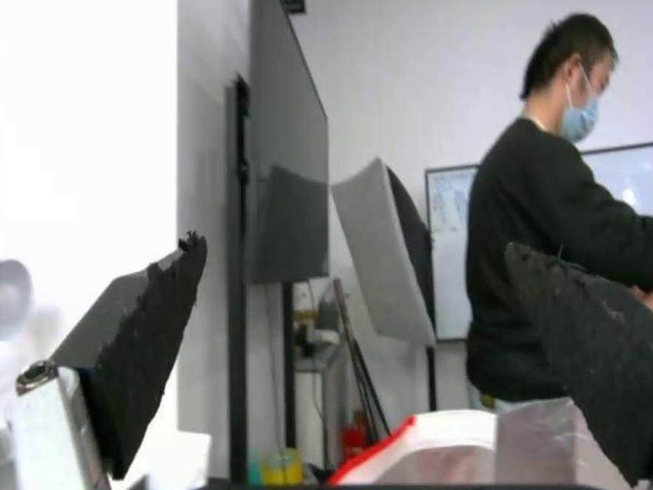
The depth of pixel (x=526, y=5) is 2.733 metres.
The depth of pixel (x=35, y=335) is 0.888 metres.
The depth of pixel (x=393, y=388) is 3.005 metres.
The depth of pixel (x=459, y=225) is 2.643 metres.
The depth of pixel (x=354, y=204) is 1.804 metres.
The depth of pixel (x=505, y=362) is 1.026 metres.
